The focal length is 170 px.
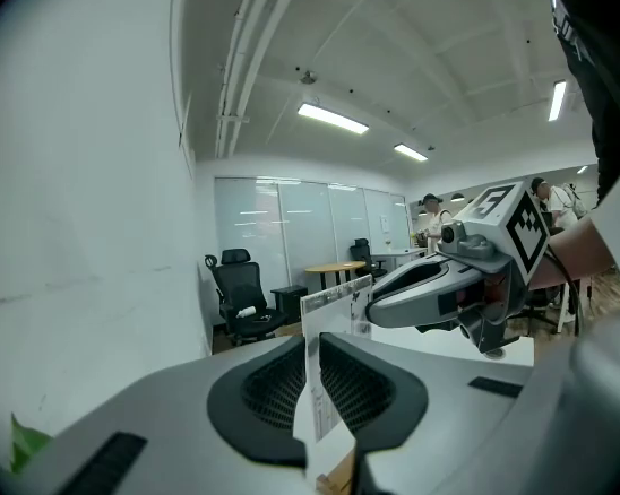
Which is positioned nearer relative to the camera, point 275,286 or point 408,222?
point 275,286

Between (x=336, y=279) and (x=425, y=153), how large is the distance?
174.53 inches

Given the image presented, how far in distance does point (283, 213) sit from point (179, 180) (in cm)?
180.8

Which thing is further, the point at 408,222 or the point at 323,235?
the point at 408,222

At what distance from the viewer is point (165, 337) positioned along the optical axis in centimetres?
54.9

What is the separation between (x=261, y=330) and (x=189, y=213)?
1468mm

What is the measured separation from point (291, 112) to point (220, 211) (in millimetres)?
2048

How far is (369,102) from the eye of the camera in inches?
102.52

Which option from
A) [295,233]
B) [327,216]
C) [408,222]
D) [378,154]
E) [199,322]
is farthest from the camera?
[408,222]

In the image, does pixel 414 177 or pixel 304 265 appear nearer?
pixel 304 265

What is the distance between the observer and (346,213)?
3.58m

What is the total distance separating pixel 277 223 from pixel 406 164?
455.6cm

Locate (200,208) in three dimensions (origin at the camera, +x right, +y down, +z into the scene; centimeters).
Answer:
(-156.5, -57.4, 219.4)

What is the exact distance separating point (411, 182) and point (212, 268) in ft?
18.61

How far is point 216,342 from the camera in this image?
1.80 m

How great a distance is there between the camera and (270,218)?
2754 mm

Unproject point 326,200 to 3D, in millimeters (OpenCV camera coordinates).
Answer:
(325, -932, 3324)

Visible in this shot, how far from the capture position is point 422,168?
14.487 feet

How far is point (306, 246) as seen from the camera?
3.04 meters

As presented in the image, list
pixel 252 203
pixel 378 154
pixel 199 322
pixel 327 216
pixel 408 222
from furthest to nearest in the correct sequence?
pixel 408 222 → pixel 378 154 → pixel 327 216 → pixel 252 203 → pixel 199 322

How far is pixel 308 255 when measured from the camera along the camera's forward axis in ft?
9.99

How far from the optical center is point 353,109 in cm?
259.0

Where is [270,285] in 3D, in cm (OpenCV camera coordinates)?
(-63.0, 61.2, 268.1)
